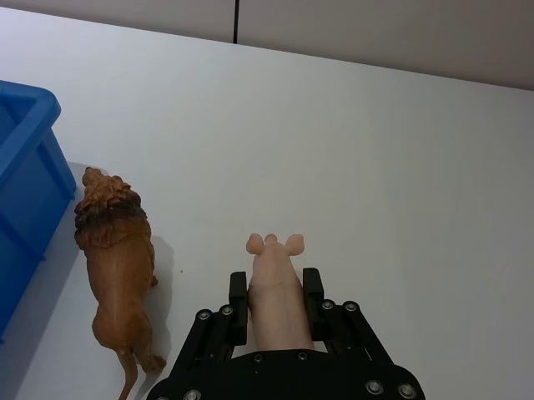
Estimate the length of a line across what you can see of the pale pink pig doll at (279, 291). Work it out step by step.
Physical span ≈ 2.6 cm
Edges: (249, 294), (301, 290)
Apparent span = √((301 − 249)² + (294 − 290)²) = 52 px
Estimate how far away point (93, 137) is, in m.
0.261
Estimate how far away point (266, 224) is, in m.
0.232
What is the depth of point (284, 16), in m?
0.367
